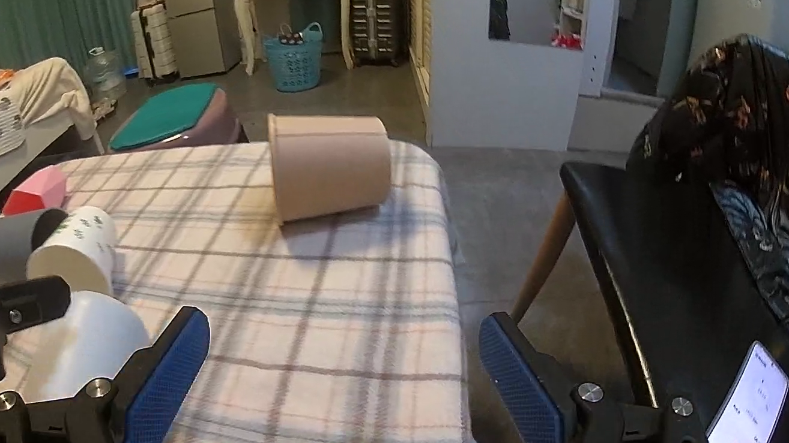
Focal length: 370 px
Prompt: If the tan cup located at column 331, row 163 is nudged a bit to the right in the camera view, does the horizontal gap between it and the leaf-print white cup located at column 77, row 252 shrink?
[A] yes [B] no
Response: B

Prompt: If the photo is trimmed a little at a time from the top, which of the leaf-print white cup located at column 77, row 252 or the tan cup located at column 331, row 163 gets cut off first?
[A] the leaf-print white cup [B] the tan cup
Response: B

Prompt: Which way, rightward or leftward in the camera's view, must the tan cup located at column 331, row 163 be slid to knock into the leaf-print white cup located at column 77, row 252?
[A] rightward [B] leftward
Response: B

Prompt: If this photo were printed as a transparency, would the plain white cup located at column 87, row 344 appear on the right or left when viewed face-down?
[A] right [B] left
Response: A

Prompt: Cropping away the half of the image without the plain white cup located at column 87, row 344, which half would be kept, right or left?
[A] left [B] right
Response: A

